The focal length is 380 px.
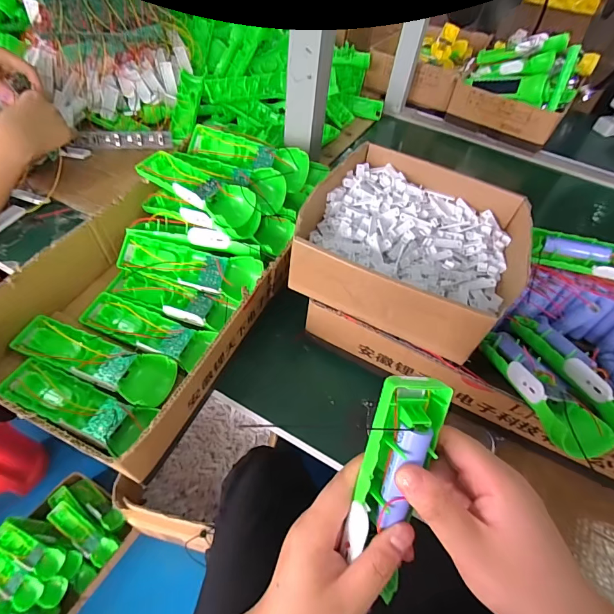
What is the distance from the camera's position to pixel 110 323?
41.0cm

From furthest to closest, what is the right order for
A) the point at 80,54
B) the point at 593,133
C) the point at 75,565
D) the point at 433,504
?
the point at 593,133
the point at 75,565
the point at 80,54
the point at 433,504

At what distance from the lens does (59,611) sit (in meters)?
0.80

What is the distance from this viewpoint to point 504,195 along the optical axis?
41.5 centimetres

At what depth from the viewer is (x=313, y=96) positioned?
45.1cm

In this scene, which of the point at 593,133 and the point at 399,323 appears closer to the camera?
the point at 399,323

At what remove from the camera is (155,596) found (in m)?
0.79

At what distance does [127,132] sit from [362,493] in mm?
670

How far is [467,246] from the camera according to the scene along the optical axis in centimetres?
42.0

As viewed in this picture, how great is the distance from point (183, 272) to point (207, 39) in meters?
0.59

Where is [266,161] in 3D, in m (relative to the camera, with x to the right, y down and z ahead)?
(-0.049, -0.177, 0.458)

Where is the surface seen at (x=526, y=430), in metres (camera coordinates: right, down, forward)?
(0.210, 0.118, 0.361)

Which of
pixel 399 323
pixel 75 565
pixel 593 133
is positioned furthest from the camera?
pixel 593 133

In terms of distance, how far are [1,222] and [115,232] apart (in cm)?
19.8

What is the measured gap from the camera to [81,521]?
2.775ft

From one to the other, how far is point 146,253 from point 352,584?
0.37 m

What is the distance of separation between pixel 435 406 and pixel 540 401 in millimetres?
151

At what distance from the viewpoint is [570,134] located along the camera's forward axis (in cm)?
96.1

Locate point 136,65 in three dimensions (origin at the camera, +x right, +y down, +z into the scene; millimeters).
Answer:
(-307, -434, 679)

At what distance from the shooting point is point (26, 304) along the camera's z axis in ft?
1.25

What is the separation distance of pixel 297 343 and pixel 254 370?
5.9 cm

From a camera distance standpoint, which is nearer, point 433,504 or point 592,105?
point 433,504

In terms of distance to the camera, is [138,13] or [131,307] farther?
[138,13]
